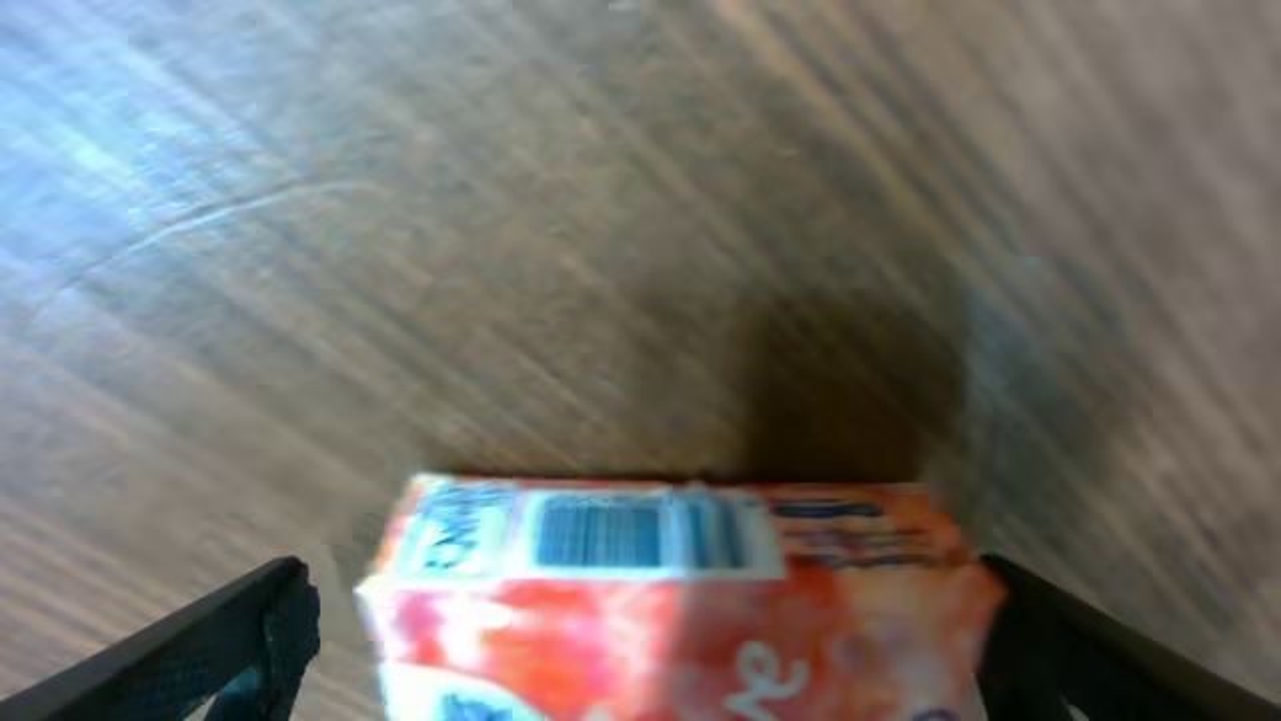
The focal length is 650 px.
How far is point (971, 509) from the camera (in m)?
0.099
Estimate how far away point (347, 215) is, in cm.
7.8
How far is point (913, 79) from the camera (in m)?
0.070
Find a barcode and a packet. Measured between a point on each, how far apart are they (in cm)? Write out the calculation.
Barcode: pixel (607, 533), depth ≈ 7.9 cm
Packet: pixel (575, 599), depth ≈ 7.0 cm
Offset in the image plane ≈ 0.6 cm
Depth offset = 7.9 − 7.0 = 0.9 cm
Straight-line distance = √(offset in the image plane² + depth offset²) = √(0.6² + 0.9²) = 1.1 cm
